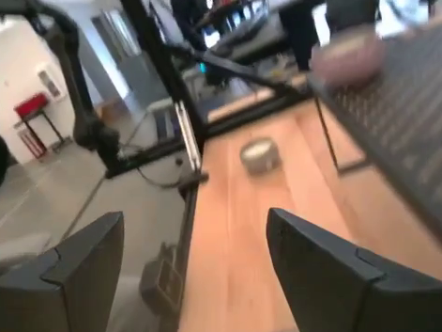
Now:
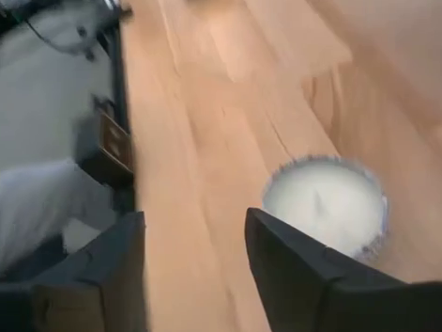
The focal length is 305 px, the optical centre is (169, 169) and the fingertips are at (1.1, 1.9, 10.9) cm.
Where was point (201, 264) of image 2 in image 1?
out of view
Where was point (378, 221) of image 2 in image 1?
out of view
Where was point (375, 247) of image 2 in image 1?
out of view
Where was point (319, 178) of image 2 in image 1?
out of view
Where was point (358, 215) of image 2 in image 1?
out of view
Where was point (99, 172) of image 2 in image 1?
[153, 304]
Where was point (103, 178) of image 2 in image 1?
[155, 309]
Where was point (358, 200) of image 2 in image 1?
out of view
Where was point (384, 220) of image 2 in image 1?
out of view
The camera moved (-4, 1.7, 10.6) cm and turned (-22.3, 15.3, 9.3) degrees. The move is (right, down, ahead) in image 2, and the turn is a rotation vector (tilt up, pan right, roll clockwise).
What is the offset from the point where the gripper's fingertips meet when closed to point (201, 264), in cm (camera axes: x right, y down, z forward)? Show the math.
Same point in image 1: out of view, so can't triangulate
Depth by eye ~ 19.6 cm
Right of the camera = (x - centre x) * depth / focal length = (201 - 169) * 19.6 / 305 = 2.1 cm
Down from the camera = (y - centre y) * depth / focal length = (264 - 169) * 19.6 / 305 = 6.1 cm
Offset = (right, down, depth) - fingertips = (2.1, 6.1, 19.6) - (1.1, 1.9, 10.9) = (1.0, 4.2, 8.7) cm
Between the fingers? no
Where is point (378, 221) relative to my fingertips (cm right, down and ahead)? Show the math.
Same point in image 1: out of view, so can't triangulate
Depth by eye ~ 13.6 cm
Right of the camera = (x - centre x) * depth / focal length = (378 - 169) * 13.6 / 305 = 9.3 cm
Down from the camera = (y - centre y) * depth / focal length = (221 - 169) * 13.6 / 305 = 2.3 cm
Offset = (right, down, depth) - fingertips = (9.3, 2.3, 13.6) - (1.1, 1.9, 10.9) = (8.2, 0.4, 2.7) cm
Between the fingers? no
